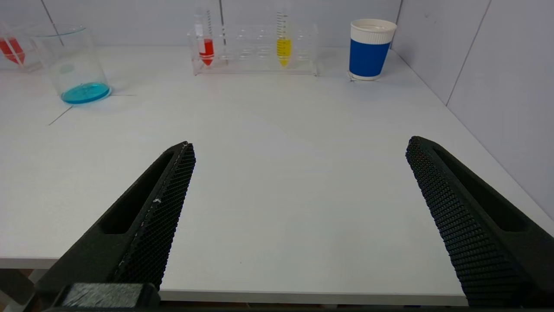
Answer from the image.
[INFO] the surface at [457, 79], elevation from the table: 4.5 centimetres.
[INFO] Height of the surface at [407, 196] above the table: 0.0 centimetres.
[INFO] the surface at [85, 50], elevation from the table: 7.7 centimetres.
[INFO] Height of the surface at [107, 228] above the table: 14.9 centimetres.
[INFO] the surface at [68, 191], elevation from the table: 0.0 centimetres.
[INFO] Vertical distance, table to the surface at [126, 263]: 15.0 centimetres.
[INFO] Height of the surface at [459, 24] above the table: 10.9 centimetres.
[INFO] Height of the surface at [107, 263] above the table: 15.2 centimetres.
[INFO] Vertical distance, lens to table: 21.3 centimetres.
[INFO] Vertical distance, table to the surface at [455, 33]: 9.6 centimetres.
